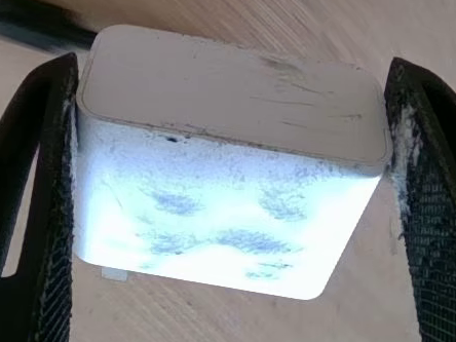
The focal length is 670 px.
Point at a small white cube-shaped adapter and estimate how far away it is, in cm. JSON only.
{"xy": [227, 171], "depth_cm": 11.6}
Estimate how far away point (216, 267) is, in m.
0.134
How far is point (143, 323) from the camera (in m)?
0.219
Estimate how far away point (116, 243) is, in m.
0.133
